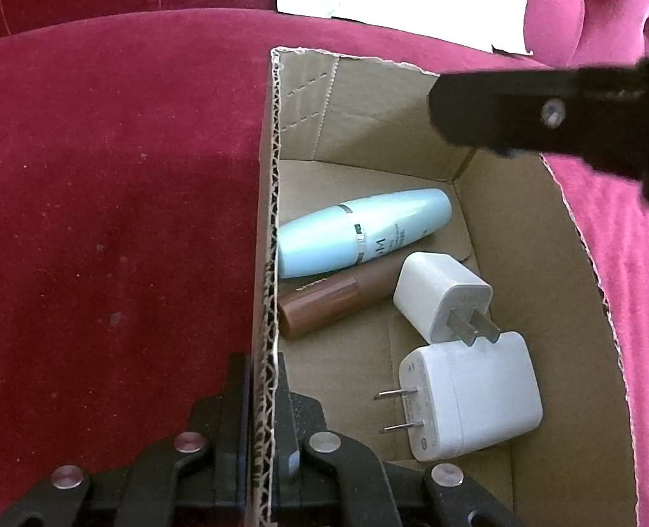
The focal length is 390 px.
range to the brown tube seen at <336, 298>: 0.150 metres
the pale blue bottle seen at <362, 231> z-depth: 0.153 metres
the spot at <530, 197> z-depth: 0.156 metres
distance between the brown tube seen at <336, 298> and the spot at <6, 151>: 0.214 metres
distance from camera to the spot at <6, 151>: 0.175 metres
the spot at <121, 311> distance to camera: 0.143 metres
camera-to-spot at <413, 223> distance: 0.167 metres
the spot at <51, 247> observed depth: 0.150 metres
